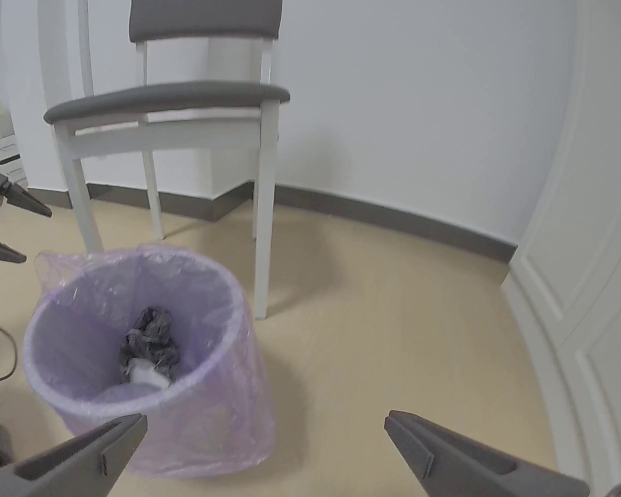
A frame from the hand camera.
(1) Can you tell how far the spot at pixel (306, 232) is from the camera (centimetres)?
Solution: About 94.3 centimetres from the camera.
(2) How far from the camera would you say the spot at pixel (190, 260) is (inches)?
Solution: The camera is 11.4 inches from the spot at pixel (190, 260).
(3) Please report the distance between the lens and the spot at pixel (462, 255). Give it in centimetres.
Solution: I'd say 99.9 centimetres.
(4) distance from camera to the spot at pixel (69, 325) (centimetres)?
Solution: Approximately 20.5 centimetres.
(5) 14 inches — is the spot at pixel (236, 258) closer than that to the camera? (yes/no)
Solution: No.
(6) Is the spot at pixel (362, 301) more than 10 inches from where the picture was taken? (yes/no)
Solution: Yes.
